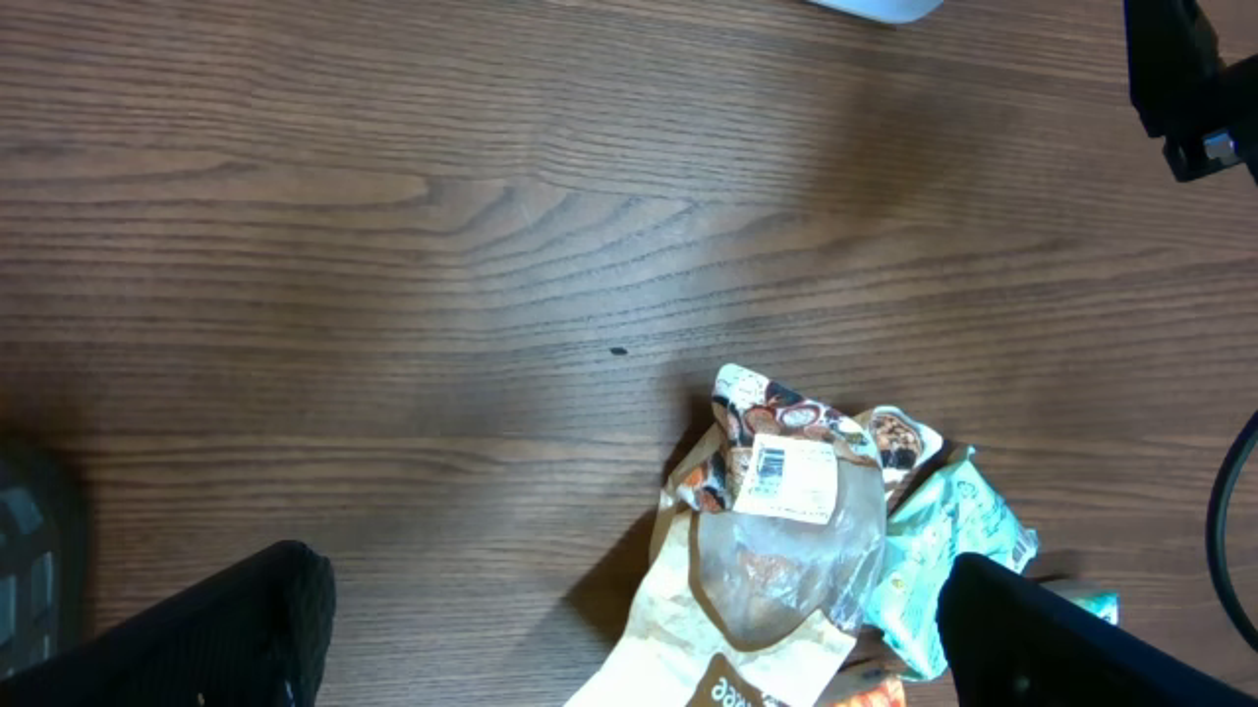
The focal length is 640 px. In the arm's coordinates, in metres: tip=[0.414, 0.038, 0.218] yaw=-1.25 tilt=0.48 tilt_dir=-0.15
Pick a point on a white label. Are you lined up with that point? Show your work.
White label: at (789, 489)
Where the gripper would land: (525, 408)
Offset right in the image: about 0.115 m
Offset up in the image: about -0.033 m
Image right, in the arm's axes = (cos(yaw), sin(yaw)) = (cos(-1.25), sin(-1.25)) = (0.315, -0.949)
Image up, in the arm's axes = (-sin(yaw), cos(yaw)) = (0.949, 0.315)
Move = offset right * image right + offset up * image up = 0.115 * (0.315, -0.949) + (-0.033) * (0.949, 0.315) = (0.005, -0.120) m
Goal = tip + move = (0.414, 0.038) + (0.005, -0.120) = (0.419, -0.082) m
Length of the move = sqrt(0.005^2 + (-0.120)^2) = 0.120 m
Lined up (within 0.02 m)? 0.120 >= 0.02, so no
